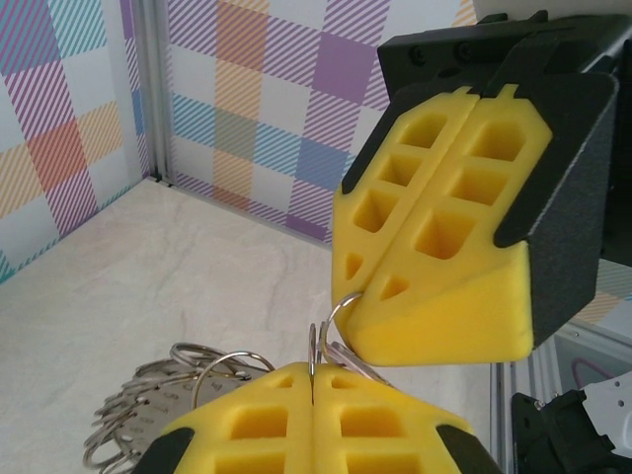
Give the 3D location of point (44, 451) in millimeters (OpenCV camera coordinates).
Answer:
(-284, 228, 410)

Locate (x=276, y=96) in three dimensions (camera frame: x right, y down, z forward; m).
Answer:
(-0.059, -0.242, 0.661)

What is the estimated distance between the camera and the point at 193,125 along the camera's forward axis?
2.477ft

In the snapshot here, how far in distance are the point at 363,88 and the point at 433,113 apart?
21.60 inches

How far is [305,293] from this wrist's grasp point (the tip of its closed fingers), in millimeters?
546

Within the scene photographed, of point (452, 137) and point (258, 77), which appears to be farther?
point (258, 77)

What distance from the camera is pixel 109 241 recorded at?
25.27 inches

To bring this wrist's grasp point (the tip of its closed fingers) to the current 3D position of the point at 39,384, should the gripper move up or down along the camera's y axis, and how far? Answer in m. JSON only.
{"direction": "down", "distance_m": 0.140}

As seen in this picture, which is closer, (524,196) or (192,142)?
(524,196)

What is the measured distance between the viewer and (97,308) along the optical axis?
54.5 centimetres

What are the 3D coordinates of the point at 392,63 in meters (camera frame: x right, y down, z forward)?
(0.027, -0.057, 0.126)

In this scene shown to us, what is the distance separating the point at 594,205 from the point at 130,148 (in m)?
0.790

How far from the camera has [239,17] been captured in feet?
1.975

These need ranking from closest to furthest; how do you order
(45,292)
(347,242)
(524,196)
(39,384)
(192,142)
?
1. (524,196)
2. (347,242)
3. (39,384)
4. (45,292)
5. (192,142)

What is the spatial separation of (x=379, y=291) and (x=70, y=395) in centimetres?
50.9

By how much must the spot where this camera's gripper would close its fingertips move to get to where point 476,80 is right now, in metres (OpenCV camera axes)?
(0.041, -0.075, 0.004)

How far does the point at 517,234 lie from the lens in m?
0.068

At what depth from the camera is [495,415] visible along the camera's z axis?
21.19 inches

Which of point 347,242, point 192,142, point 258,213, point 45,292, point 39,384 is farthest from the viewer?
point 258,213

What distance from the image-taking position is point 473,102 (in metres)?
0.090

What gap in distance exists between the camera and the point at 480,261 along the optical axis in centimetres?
7.0

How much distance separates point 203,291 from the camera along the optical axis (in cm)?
60.1

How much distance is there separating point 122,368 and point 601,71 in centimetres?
54.6

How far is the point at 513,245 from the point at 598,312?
31.03 inches

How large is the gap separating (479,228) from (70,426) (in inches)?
20.27

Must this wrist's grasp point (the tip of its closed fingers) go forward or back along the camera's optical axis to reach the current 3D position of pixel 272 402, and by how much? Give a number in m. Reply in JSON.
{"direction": "back", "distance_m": 0.020}

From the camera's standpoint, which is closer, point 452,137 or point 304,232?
point 452,137
